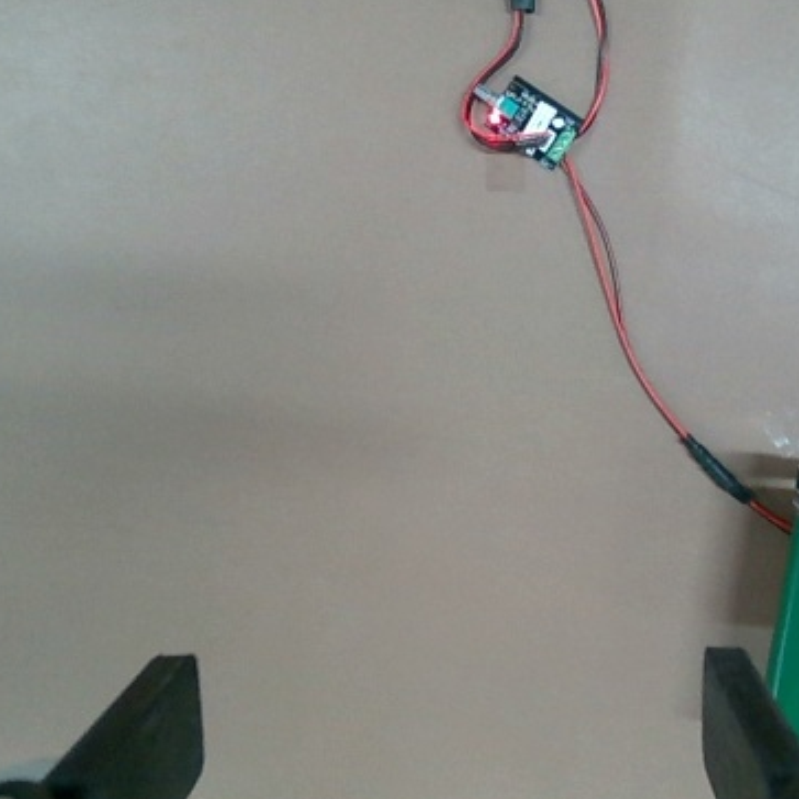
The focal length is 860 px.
Viewed through the wrist-mounted camera, the small circuit board near 527,113 is displaced vertically from the gripper's boresight by 170 mm up.
To be level with the small circuit board near 527,113, the gripper must still advance 352 mm.
For alignment with the small circuit board near 527,113, the direction of travel is right.
